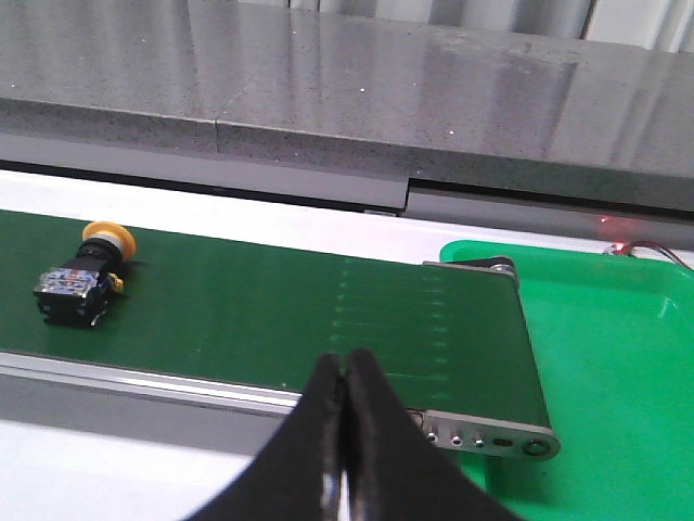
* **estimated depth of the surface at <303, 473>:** 70 mm
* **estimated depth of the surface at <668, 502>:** 359 mm
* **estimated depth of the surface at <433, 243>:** 603 mm
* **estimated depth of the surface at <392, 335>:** 374 mm
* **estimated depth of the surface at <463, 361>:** 359 mm
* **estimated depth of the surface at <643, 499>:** 359 mm
